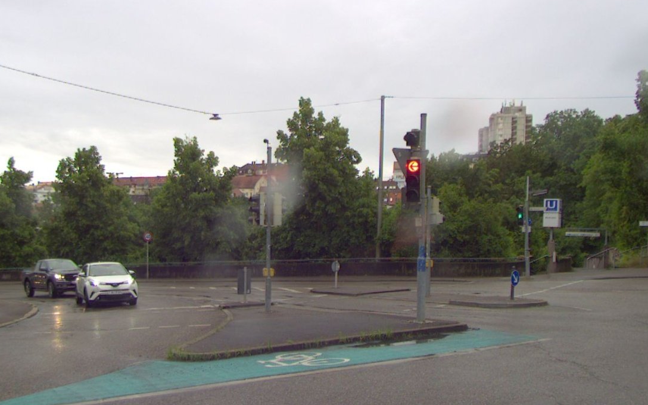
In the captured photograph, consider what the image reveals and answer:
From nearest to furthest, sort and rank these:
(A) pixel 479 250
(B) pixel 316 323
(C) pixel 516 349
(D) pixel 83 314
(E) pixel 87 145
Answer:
1. (C) pixel 516 349
2. (B) pixel 316 323
3. (D) pixel 83 314
4. (A) pixel 479 250
5. (E) pixel 87 145

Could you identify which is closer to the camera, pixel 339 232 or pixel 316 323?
pixel 316 323

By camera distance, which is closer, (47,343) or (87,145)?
(47,343)

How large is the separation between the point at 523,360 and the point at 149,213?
1375 inches

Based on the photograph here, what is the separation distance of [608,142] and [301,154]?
729 inches

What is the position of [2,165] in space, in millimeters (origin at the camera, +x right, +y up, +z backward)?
(-26942, 3118, -46212)

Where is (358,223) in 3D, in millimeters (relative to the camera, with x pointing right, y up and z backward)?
(1823, -1171, -33509)

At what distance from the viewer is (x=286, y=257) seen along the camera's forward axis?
37.1 metres

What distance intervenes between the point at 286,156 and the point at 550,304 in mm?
22169

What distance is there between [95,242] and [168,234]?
22.1 ft

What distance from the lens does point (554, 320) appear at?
12101 millimetres

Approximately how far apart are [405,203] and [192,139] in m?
30.3

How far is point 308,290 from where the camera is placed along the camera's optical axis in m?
21.3

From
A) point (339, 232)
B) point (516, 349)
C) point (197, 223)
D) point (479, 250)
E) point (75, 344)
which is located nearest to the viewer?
point (516, 349)

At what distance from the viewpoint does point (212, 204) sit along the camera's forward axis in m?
38.2

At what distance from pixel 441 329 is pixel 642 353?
3.29 meters

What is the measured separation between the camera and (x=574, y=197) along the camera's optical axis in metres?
79.6

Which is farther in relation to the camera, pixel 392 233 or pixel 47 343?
pixel 392 233

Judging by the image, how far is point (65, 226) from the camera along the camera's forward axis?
41.7m

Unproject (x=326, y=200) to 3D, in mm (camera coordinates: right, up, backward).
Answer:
(12, 111, -33591)

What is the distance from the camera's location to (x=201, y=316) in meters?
13.5

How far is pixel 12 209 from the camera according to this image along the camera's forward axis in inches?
1795

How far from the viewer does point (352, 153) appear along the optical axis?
35446mm
